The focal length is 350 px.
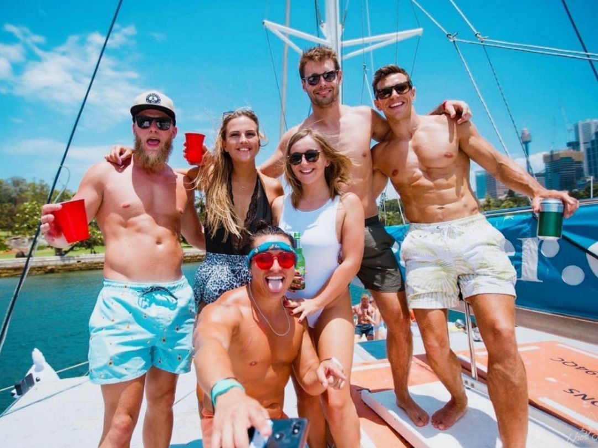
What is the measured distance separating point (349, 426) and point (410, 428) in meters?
0.70

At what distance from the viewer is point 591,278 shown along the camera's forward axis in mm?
2486

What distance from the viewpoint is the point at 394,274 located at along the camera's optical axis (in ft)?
9.02

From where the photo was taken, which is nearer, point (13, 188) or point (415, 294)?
point (415, 294)

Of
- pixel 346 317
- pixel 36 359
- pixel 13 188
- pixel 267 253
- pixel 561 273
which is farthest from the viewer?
pixel 13 188

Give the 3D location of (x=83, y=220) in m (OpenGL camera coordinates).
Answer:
(-1.32, 0.02, -2.18)

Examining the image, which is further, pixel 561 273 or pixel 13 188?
pixel 13 188

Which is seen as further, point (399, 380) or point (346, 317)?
point (399, 380)

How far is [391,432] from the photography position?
2614 millimetres

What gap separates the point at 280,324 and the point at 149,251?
102 cm

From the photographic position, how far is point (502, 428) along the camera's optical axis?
82.9 inches

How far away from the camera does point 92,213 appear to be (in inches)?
93.0

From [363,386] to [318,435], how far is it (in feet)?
4.09

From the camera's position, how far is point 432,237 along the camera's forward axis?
2.53 m

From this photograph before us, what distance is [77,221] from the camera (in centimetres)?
215

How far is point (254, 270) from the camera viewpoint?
200 centimetres

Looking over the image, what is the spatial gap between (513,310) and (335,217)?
1.28 meters

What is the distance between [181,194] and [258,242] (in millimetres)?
913

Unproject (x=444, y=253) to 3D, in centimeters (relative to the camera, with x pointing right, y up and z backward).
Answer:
(102, -21, -248)

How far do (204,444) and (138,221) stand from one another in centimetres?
142

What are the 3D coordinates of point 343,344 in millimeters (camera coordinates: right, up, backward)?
(272, -727, -2141)

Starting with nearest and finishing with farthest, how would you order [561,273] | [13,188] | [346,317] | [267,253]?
[267,253] < [346,317] < [561,273] < [13,188]

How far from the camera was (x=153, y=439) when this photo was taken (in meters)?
2.33
